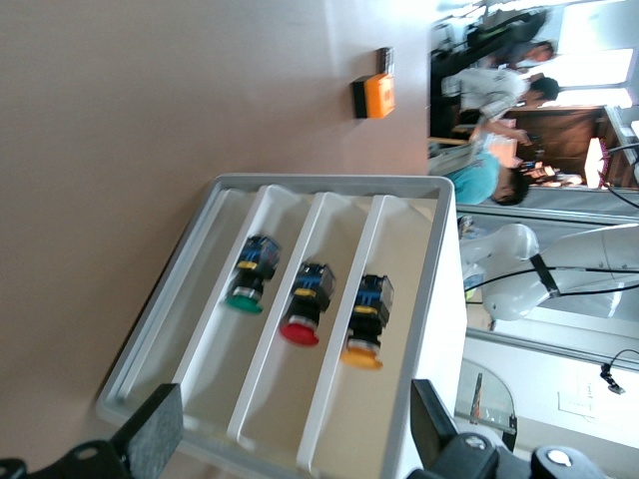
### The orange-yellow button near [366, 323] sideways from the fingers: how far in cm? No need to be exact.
Right by 5cm.

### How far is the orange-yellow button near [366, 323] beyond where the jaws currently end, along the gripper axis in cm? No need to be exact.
16cm.

